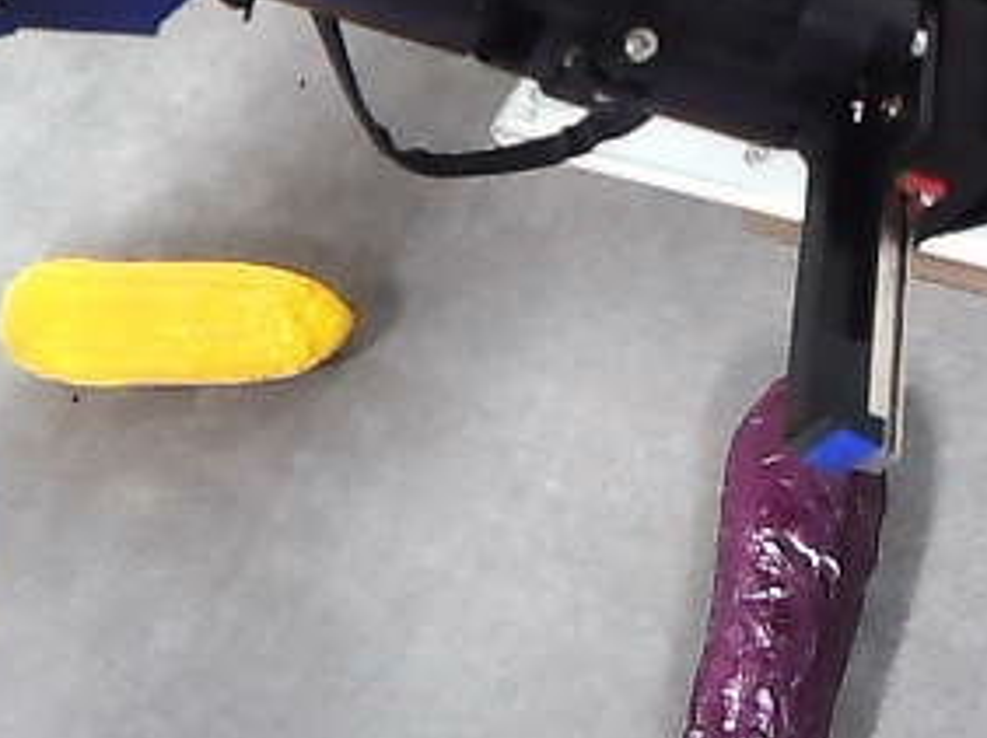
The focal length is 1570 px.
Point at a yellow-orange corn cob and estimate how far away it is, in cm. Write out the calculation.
Location: (176, 323)
Edge pixels: (176, 264), (176, 386)
Apparent span = 386 - 264 = 122 px
Actual span ≈ 4.0 cm
Distance from the camera = focal length · actual span / apparent span = 1570 · 4.0 / 122 = 51.5 cm
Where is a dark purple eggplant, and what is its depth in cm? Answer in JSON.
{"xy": [782, 676], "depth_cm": 38.8}
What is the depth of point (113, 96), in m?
0.62
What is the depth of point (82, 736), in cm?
50.2
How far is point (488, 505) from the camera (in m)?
0.48
